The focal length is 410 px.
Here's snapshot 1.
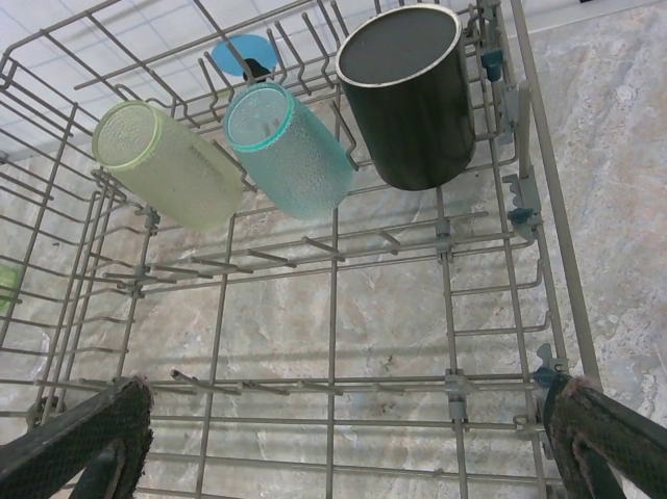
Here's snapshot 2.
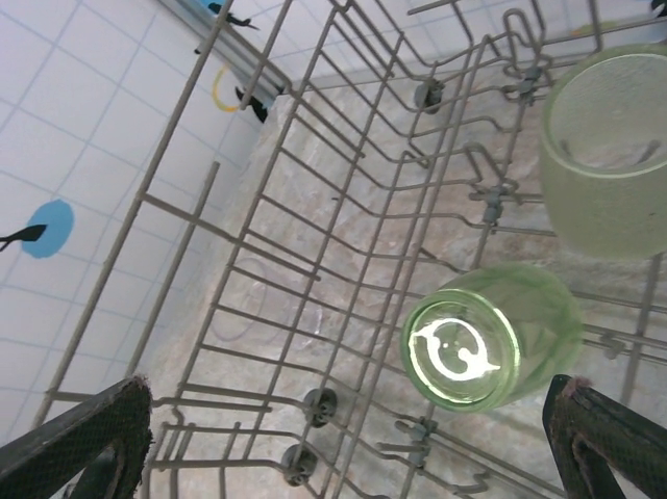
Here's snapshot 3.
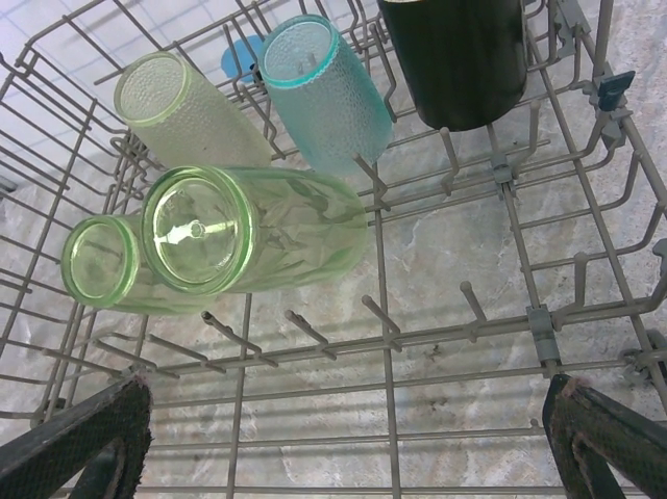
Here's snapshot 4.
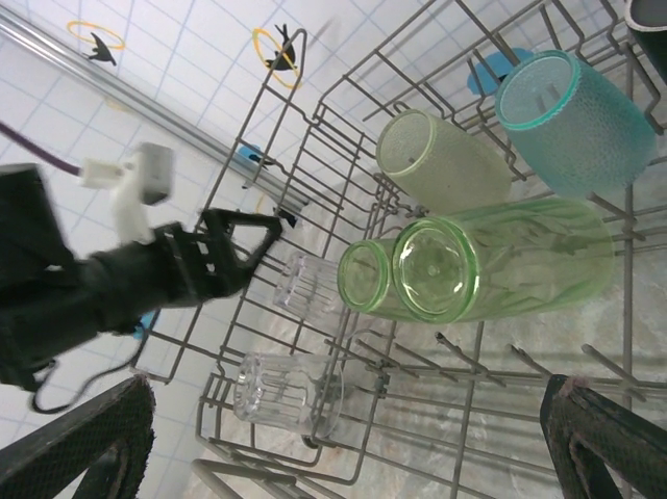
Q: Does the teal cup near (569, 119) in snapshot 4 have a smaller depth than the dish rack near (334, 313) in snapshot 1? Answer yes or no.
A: yes
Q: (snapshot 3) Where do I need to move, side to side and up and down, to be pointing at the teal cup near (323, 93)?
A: left 1.3 cm, up 5.0 cm
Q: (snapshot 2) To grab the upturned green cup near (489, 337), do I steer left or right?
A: right
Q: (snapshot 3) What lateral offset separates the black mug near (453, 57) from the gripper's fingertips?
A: right 6.2 cm
